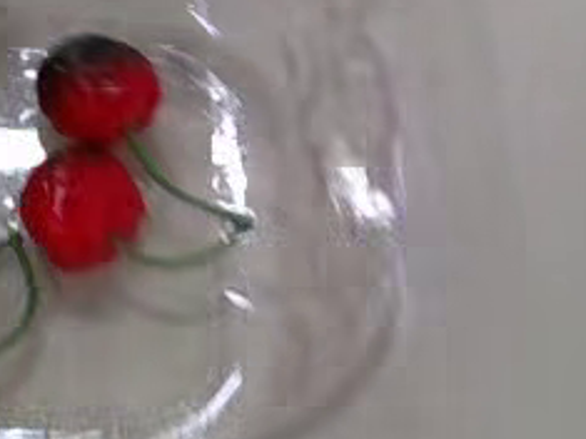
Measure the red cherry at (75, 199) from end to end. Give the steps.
True size ≈ 2.9 cm
Endpoints: (46, 160), (116, 253)
Apparent size = sqrt((116 - 46)^2 + (253 - 160)^2) = 116 px
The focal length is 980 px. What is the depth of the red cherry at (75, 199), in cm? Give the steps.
Distance from the camera = focal length * true size / apparent size = 980 * 2.9 / 116 = 24.5 cm
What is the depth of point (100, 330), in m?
0.24
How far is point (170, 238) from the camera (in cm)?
25.4
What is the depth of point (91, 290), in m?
0.24
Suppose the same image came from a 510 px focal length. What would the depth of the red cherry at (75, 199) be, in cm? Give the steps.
Distance from the camera = focal length * true size / apparent size = 510 * 2.9 / 116 = 12.8 cm
